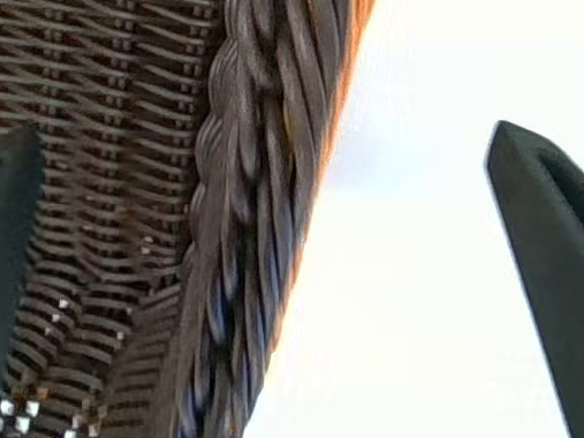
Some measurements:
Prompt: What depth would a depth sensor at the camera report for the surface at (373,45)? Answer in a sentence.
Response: The surface at (373,45) sits about 31.2 cm away.

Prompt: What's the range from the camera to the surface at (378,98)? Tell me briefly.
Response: 32.2 cm, roughly.

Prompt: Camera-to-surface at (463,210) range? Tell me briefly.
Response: 33.7 cm.

